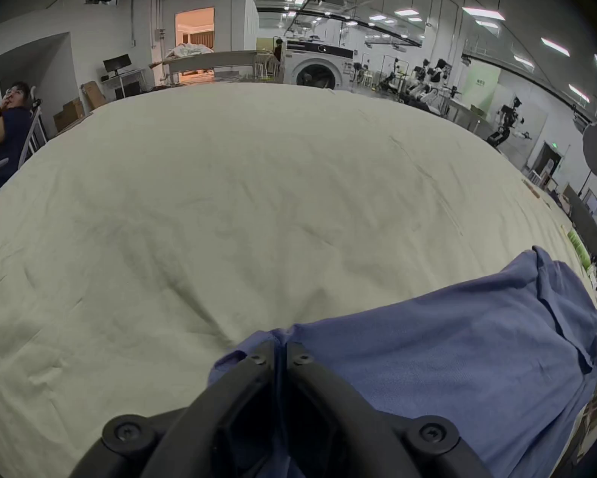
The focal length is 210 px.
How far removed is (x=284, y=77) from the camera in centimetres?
153.1

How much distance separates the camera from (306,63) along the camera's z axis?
1.445m

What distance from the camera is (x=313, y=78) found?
63.12 inches

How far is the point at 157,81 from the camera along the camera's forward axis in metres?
3.967
